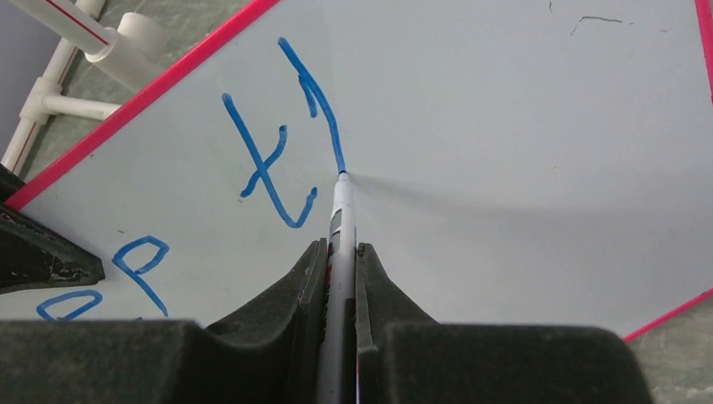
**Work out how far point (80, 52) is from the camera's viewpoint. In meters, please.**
Looks like 0.667 m.

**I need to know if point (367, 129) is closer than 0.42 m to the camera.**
yes

